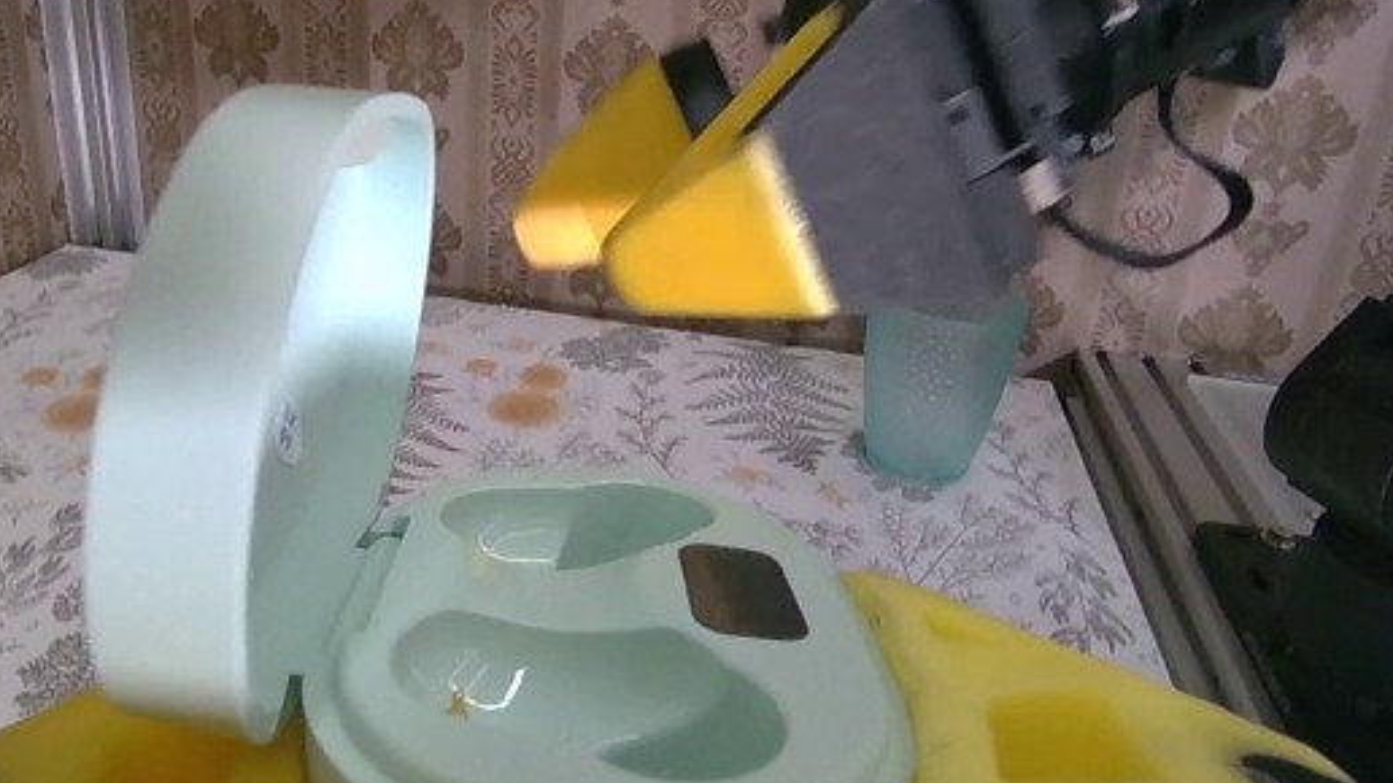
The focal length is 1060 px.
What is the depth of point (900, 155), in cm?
18.1
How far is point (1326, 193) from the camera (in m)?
0.638
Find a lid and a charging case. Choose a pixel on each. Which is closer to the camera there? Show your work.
Lid: at (260, 368), depth ~ 5.0 cm
Charging case: at (576, 687), depth ~ 7.1 cm
Comparison: 5.0 < 7.1
Closer: lid
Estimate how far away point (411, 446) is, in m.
0.549
